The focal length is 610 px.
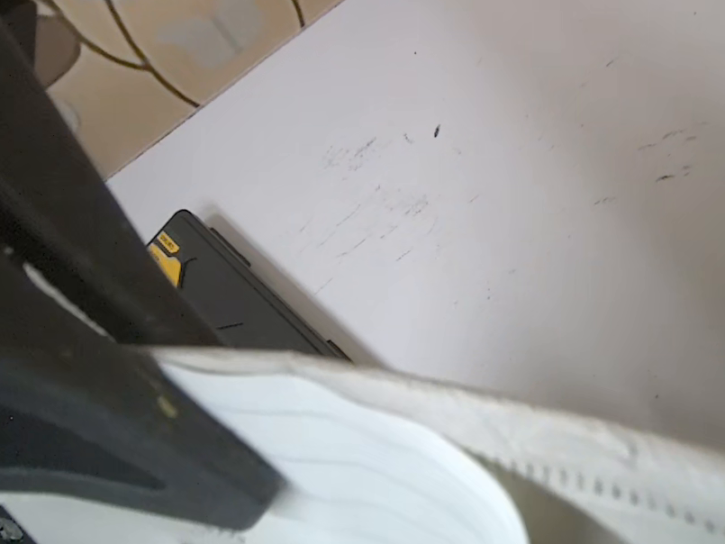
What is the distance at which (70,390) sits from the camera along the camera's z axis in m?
0.094

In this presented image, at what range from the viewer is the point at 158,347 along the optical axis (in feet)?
0.350

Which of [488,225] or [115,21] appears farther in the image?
[115,21]

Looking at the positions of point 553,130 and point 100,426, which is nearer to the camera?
point 100,426

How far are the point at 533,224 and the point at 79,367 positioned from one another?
31.6 centimetres

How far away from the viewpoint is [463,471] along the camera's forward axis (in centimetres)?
9.0

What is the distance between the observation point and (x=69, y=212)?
10.4 cm

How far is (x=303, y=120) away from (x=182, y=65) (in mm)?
180

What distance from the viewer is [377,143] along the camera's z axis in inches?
17.94

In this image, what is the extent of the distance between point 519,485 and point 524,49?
40.2 cm

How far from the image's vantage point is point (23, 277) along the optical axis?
9.5cm

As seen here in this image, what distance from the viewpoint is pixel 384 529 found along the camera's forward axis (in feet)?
0.353

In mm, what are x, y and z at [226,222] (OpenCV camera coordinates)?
(-99, -36, 491)

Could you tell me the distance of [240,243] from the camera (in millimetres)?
475

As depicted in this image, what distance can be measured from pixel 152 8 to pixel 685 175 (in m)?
0.470

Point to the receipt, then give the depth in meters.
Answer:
[394, 529], 0.106 meters

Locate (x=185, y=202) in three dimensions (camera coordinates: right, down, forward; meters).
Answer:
(-0.137, -0.052, 0.520)
